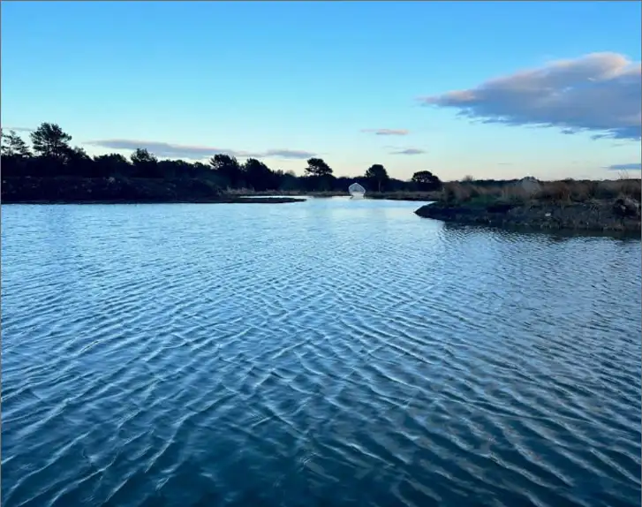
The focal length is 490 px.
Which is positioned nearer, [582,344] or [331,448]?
[331,448]

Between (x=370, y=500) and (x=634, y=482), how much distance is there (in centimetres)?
486

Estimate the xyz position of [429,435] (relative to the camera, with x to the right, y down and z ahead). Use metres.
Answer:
(2.31, 3.87, 10.42)

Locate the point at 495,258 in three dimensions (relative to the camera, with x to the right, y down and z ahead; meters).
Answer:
(12.13, 0.34, 34.03)

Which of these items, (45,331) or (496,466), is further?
(45,331)

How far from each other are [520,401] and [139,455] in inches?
345

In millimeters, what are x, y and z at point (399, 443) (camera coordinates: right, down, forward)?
(1621, 3925, 10117)

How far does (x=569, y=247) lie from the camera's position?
38.9m

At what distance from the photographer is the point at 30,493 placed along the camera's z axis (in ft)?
27.8

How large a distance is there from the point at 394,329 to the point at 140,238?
3582 centimetres

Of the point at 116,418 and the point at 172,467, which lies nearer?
the point at 172,467

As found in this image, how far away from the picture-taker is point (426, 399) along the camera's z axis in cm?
1210

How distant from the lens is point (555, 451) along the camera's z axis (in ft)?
32.1

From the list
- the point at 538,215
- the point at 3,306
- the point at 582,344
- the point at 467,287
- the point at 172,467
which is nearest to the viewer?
the point at 172,467

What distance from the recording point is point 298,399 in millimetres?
12102

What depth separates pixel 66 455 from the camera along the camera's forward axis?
962 centimetres

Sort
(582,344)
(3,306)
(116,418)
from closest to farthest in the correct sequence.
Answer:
(116,418)
(582,344)
(3,306)

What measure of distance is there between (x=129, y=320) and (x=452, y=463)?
13490 mm

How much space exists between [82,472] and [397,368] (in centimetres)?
831

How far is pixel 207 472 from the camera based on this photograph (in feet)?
30.0

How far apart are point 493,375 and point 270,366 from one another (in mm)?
6234

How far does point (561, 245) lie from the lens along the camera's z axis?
131 ft

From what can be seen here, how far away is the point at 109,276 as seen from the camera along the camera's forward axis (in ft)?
88.6
